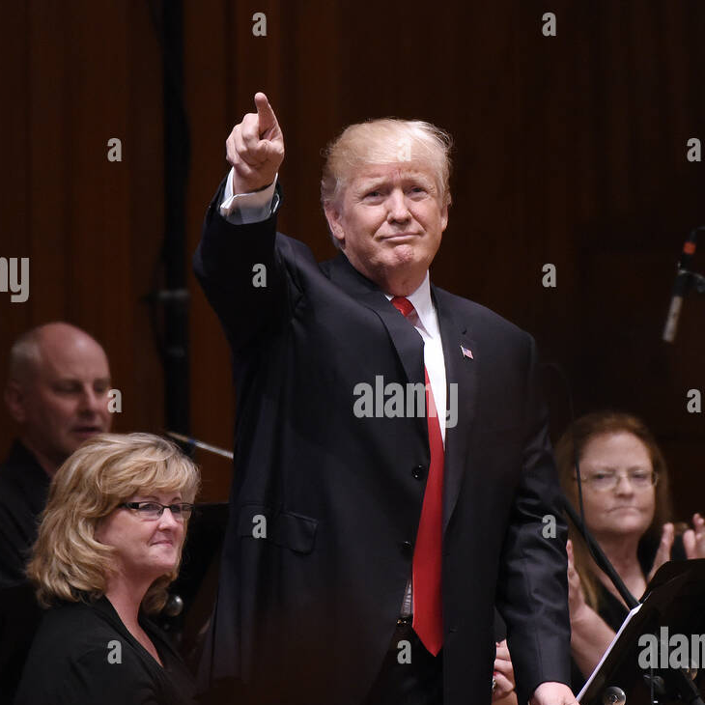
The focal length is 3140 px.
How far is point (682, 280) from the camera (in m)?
7.937
